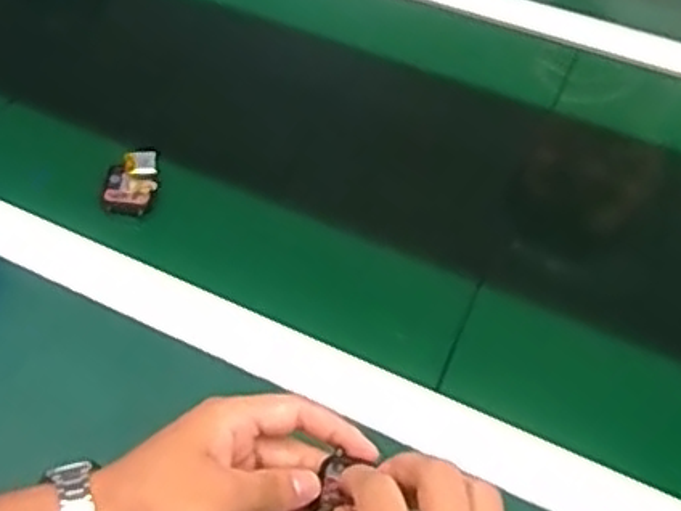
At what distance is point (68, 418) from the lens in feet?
1.70

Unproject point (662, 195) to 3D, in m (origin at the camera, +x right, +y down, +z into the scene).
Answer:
(0.387, -0.077, 1.228)

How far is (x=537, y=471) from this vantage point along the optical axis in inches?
21.00

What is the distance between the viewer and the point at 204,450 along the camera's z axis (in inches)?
16.72

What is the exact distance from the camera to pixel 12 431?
505mm

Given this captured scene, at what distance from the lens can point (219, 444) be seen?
43.3 centimetres

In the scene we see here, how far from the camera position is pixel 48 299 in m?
0.55

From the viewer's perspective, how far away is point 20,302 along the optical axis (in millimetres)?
543

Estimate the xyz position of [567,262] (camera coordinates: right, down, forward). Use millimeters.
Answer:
(277, 7, 1234)

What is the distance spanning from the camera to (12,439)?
0.50 meters

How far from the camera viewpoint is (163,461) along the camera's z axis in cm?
41.5

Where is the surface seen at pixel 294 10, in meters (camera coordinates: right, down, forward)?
(-0.046, -0.230, 0.847)

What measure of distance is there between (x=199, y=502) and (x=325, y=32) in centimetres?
54.6
